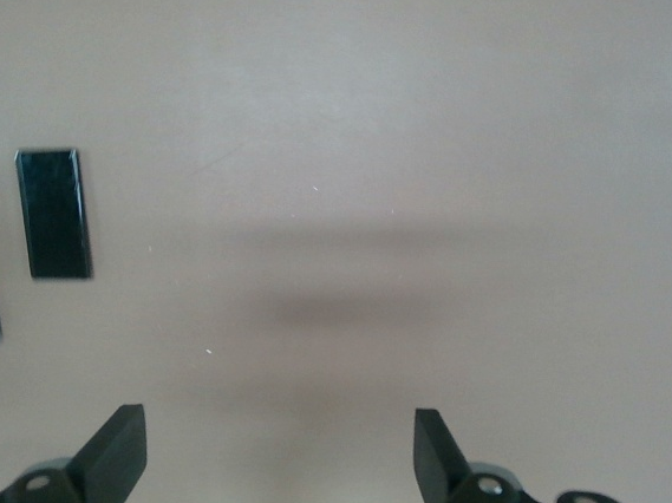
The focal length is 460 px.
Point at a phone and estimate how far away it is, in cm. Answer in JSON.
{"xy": [47, 172], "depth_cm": 54.1}
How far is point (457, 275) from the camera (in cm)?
55.7
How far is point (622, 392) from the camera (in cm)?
58.3
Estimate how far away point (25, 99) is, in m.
0.525
